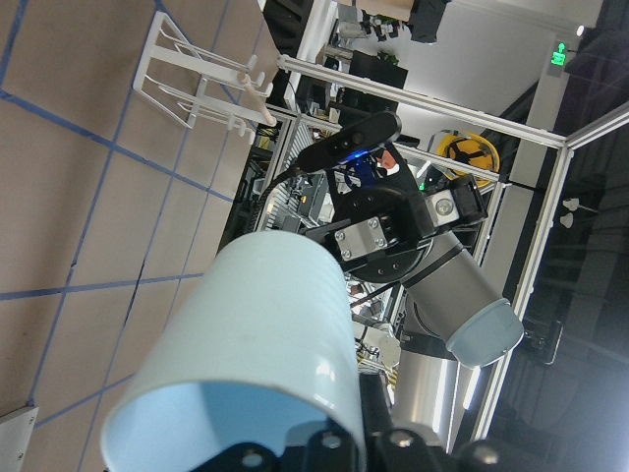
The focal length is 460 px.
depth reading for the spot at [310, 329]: 132mm
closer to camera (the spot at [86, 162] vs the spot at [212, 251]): the spot at [86, 162]
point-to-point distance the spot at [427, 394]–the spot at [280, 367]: 493mm
